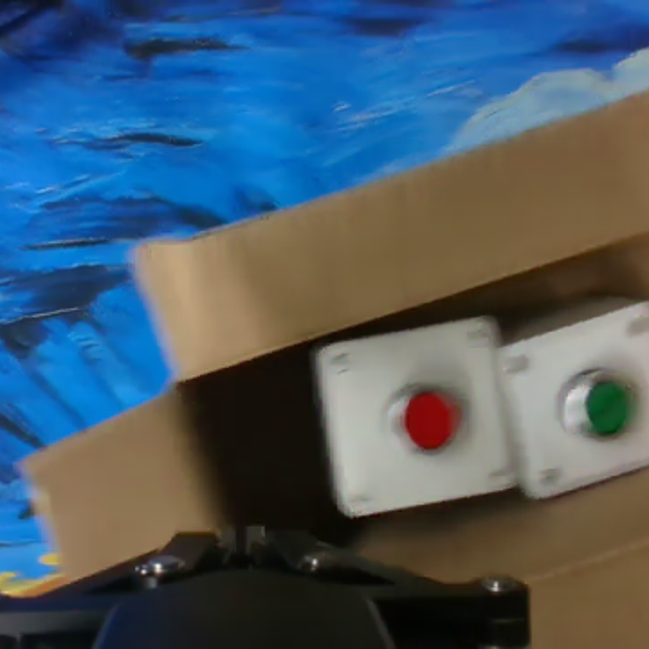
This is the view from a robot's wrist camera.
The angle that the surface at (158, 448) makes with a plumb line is 64°.
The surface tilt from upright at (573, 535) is 3°.
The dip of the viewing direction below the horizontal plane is 84°.
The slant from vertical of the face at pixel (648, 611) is 42°.
